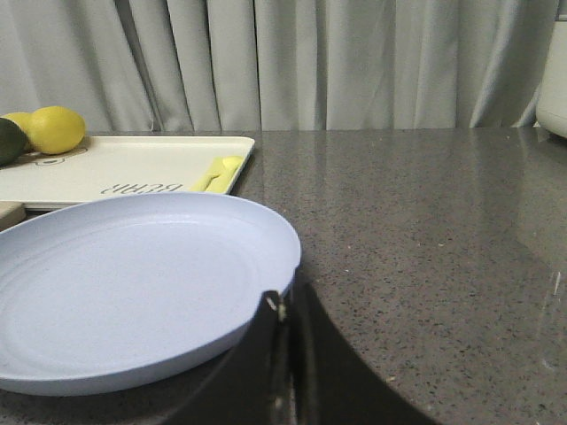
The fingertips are 0.10 m off the counter.
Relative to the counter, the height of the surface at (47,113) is 0.07 m.
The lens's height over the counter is 0.17 m.
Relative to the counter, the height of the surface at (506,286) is 0.00 m.
